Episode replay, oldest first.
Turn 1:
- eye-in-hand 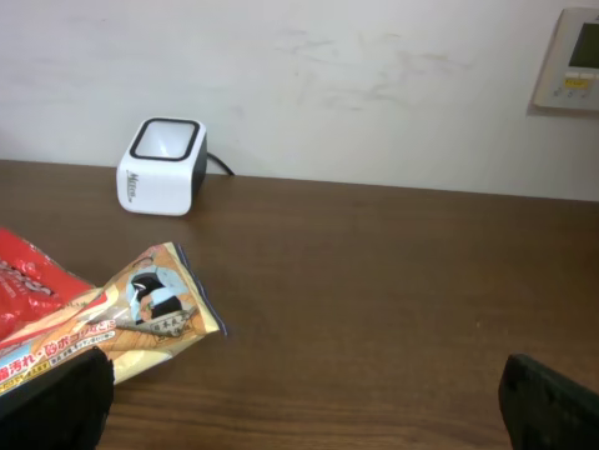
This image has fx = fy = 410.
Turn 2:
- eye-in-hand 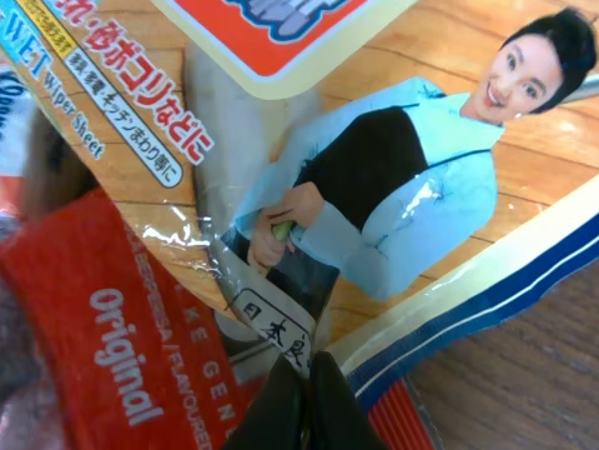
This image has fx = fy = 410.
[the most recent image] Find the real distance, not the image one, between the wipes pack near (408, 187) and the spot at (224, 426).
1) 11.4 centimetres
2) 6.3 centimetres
2)

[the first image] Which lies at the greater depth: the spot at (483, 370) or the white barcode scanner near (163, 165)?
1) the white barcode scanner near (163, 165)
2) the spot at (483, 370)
1)

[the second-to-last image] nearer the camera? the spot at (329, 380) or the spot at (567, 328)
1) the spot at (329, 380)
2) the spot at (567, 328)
1)

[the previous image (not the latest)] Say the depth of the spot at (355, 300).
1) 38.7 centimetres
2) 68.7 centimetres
1)

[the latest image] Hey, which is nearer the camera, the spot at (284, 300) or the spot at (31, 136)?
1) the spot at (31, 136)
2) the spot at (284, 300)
2)

